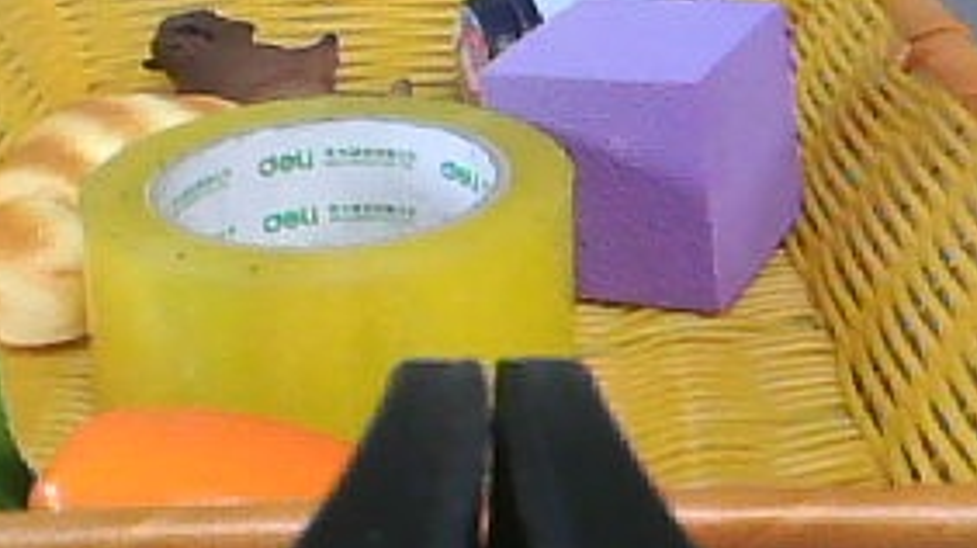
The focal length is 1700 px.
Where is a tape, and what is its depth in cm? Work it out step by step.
Position in the image: (365, 254)
Endpoints: (88, 267), (573, 267)
Span in pixels = 573 − 88 = 485 px
Actual span ≈ 10.0 cm
Distance = focal length × actual span ÷ span in pixels = 1700 × 10.0 ÷ 485 = 35.1 cm
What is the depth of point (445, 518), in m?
0.090
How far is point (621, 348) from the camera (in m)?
0.398
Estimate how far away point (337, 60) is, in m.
0.551
